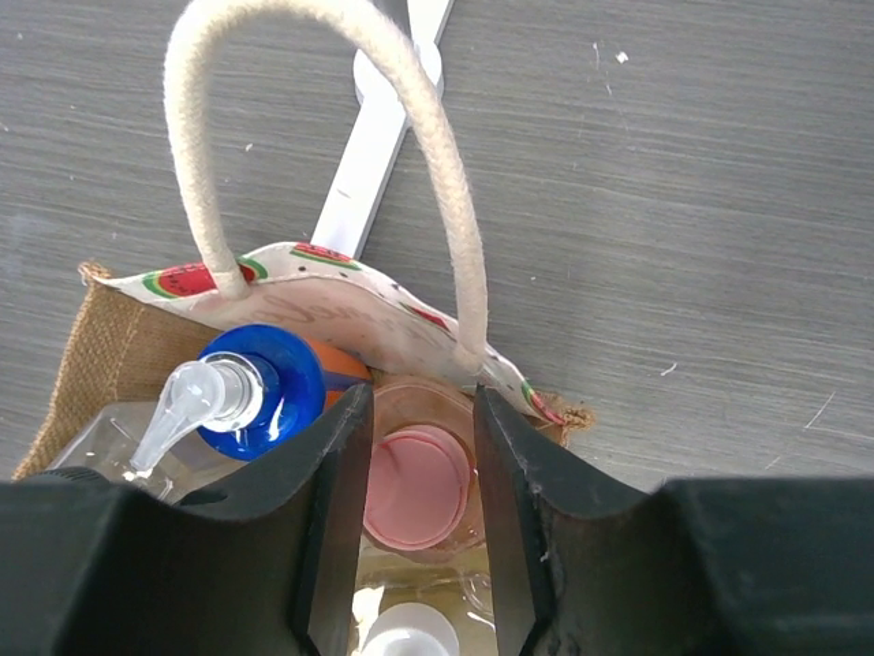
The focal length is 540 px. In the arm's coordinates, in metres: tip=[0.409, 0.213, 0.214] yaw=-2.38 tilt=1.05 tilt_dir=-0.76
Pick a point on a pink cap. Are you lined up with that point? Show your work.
Pink cap: pixel (415, 484)
Spot straight below the gripper: (449, 414)
Gap right in the image ≈ -0.004 m
Gap up in the image ≈ -0.026 m
Image right, in the arm's axes = (cos(yaw), sin(yaw)) = (cos(-2.38), sin(-2.38)) = (-0.724, -0.690)
Image up, in the arm's axes = (-sin(yaw), cos(yaw)) = (0.690, -0.724)
Move = gap right × image right + gap up × image up = -0.004 × (-0.724, -0.690) + (-0.026) × (0.690, -0.724) = (-0.015, 0.022) m
New position = tip + move = (0.409, 0.213) + (-0.015, 0.022) = (0.394, 0.235) m
Distance to move = √((-0.015)² + 0.022²) = 0.027 m
Lined up (within 0.02 m)? 0.027 ≥ 0.02, so no
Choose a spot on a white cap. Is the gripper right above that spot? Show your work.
White cap: pixel (409, 633)
Spot straight below the gripper: (449, 414)
Gap right in the image ≈ -0.005 m
Gap up in the image ≈ -0.069 m
Image right, in the arm's axes = (cos(yaw), sin(yaw)) = (cos(-2.38), sin(-2.38)) = (-0.724, -0.690)
Image up, in the arm's axes = (-sin(yaw), cos(yaw)) = (0.690, -0.724)
Move = gap right × image right + gap up × image up = -0.005 × (-0.724, -0.690) + (-0.069) × (0.690, -0.724) = (-0.044, 0.053) m
New position = tip + move = (0.409, 0.213) + (-0.044, 0.053) = (0.365, 0.266) m
Distance to move = √((-0.044)² + 0.053²) = 0.069 m
Lined up (within 0.02 m)? 0.069 ≥ 0.02, so no
